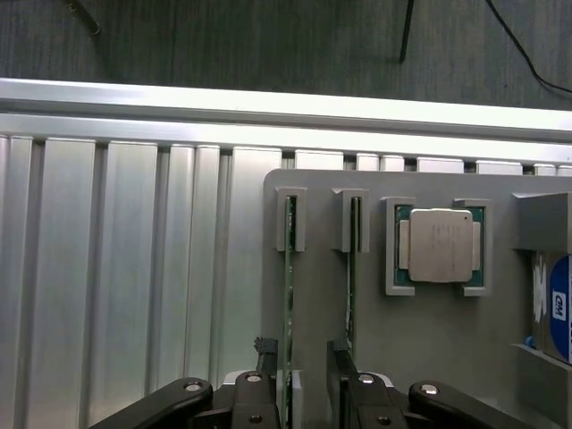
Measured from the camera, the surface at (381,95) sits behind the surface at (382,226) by 86.6 cm.
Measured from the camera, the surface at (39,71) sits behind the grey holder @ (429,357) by 82.4 cm.
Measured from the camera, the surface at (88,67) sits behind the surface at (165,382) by 82.4 cm.
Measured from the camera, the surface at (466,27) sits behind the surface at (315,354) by 89.5 cm.
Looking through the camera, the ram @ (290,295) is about 20.2 cm away.
